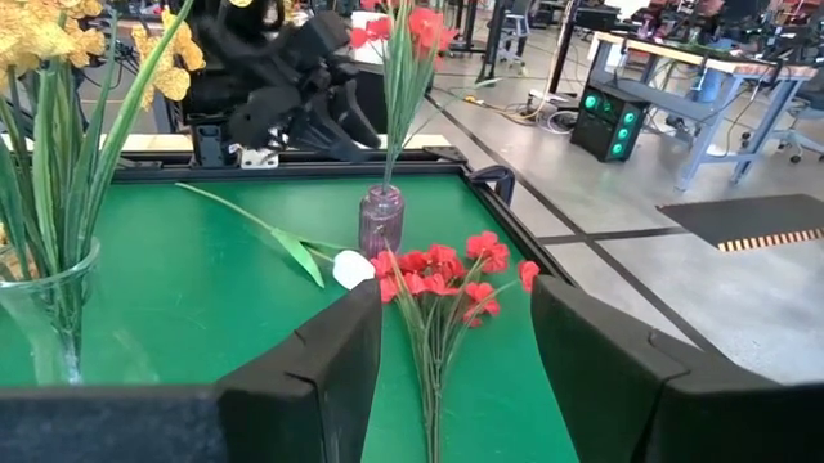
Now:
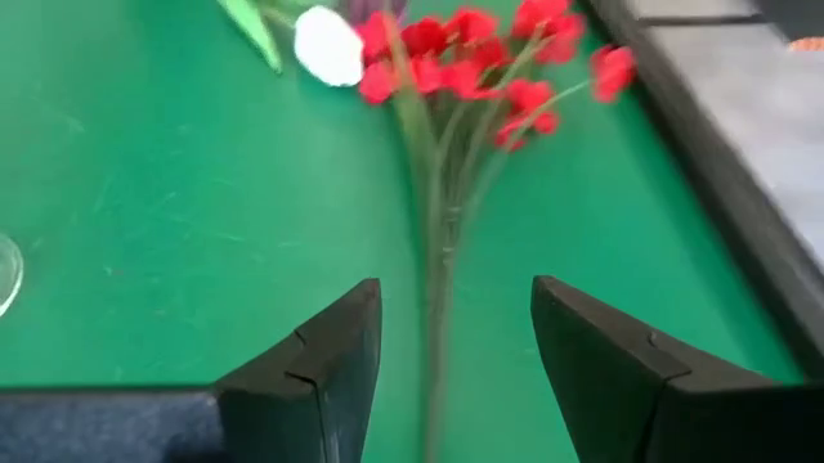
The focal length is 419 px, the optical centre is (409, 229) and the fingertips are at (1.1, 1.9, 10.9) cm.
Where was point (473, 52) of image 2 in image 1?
[442, 268]
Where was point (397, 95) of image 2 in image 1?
[397, 295]
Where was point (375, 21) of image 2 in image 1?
[382, 255]
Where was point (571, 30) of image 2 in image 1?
[500, 252]
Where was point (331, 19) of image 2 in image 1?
[355, 256]
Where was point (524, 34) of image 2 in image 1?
[473, 257]
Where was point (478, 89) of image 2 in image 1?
[447, 289]
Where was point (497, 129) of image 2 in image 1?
[462, 312]
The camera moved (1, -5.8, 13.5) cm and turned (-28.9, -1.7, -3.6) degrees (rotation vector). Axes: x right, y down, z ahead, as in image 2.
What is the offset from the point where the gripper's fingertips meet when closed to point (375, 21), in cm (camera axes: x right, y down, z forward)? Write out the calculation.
Same point in image 1: (382, 255)
Lens distortion: small
Without the rotation = (382, 255) rotated by (28.9, 1.7, 3.6) degrees = (398, 29)
Disparity in x = 398 - 375 = 23 px
Pixels from centre = 398 - 409 = -11 px
Depth = (focal length × move right - pixels from centre × move ahead) / disparity = (419 × 1 - (-11) × 13.5) / 23 = (419 - (-148.5)) / 23 = 567.5 / 23 = 24.7 cm
Right of the camera = (x - centre x) × depth / focal length = (375 - 409) × 24.7 / 419 = -2.0 cm
Down from the camera = (y - centre y) × depth / focal length = (21 - 229) × 24.7 / 419 = -12.3 cm
From the fingertips = (right, down, depth) - fingertips = (-2.0, -12.3, 24.7) - (1.1, 1.9, 10.9) = (-3.1, -14.2, 13.8) cm
Is that point where the fingertips would close? no
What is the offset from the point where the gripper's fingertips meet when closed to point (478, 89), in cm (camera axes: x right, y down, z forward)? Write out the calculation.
Same point in image 1: (447, 289)
Lens distortion: small, but the shift is too small to rely on once the turn is undone
Estimated depth ≈ 23.6 cm
Right of the camera = (x - centre x) × depth / focal length = (478 - 409) × 23.6 / 419 = 3.9 cm
Down from the camera = (y - centre y) × depth / focal length = (89 - 229) × 23.6 / 419 = -7.9 cm
From the fingertips = (right, down, depth) - fingertips = (3.9, -7.9, 23.6) - (1.1, 1.9, 10.9) = (2.8, -9.8, 12.7) cm
Is that point where the fingertips would close? no
